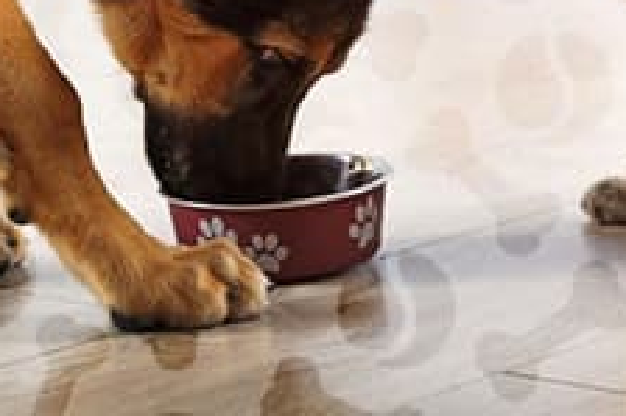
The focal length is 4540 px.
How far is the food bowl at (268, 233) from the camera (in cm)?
241.5
